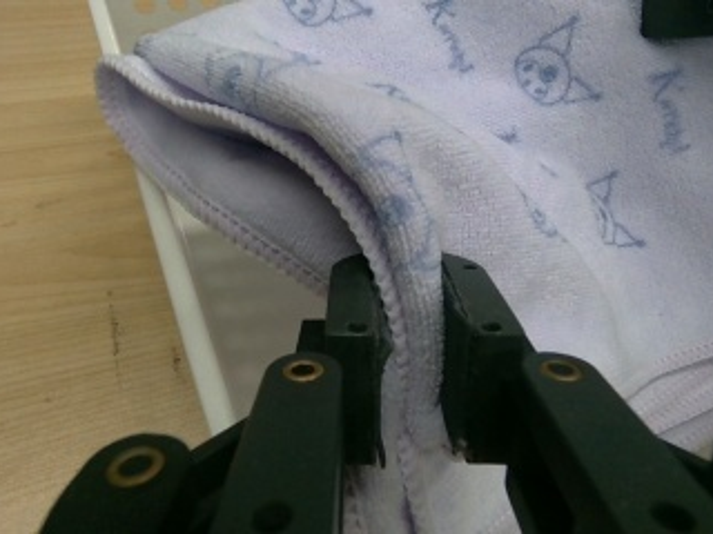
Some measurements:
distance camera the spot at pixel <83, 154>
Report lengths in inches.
roughly 9.3in
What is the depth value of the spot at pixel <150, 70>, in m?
roughly 0.108m
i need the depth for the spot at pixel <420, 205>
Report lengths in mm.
roughly 96mm
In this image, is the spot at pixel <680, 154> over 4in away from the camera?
yes
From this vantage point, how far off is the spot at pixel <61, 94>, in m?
roughly 0.255m
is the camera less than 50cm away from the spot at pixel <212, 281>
yes
